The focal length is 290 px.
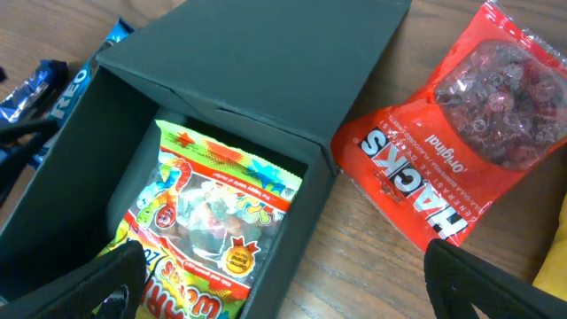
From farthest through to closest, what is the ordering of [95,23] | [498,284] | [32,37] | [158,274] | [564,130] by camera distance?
[32,37], [95,23], [158,274], [564,130], [498,284]

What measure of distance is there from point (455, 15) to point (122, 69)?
277mm

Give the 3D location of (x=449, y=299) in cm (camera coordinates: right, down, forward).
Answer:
(4.8, 4.0, 8.1)

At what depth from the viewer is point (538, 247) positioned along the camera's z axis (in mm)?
189

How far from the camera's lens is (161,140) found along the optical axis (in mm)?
261

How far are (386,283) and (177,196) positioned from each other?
0.578ft

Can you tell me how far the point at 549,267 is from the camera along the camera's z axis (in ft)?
0.558

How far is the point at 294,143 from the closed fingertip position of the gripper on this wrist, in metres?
0.104

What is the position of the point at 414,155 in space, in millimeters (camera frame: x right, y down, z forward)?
(90, -2, 194)

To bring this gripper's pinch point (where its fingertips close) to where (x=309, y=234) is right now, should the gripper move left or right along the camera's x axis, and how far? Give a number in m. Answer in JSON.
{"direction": "right", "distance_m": 0.023}

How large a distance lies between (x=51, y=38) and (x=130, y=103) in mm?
230

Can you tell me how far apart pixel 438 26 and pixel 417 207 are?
161 mm

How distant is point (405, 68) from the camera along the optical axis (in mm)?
243

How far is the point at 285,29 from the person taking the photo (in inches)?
9.32

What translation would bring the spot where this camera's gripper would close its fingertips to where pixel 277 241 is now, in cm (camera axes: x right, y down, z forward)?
(-0.1, 1.1, 6.3)

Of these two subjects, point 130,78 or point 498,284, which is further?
point 130,78

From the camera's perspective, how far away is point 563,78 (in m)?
0.186

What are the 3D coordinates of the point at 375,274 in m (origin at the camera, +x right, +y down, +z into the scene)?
(0.069, 0.085, 0.210)

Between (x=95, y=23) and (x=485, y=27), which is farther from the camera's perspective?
(x=95, y=23)

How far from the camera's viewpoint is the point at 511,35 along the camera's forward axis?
0.653 ft

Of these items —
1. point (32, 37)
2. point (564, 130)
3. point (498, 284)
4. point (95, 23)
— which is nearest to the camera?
point (498, 284)

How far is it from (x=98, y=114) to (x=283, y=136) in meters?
0.166

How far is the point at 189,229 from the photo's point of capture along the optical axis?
9.10 inches

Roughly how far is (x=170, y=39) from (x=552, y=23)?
0.301 metres

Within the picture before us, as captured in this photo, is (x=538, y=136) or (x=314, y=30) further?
(x=314, y=30)

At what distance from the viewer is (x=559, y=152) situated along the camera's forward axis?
7.84 inches

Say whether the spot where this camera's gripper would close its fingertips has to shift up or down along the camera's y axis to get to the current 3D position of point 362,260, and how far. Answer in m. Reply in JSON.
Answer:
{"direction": "down", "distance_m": 0.042}
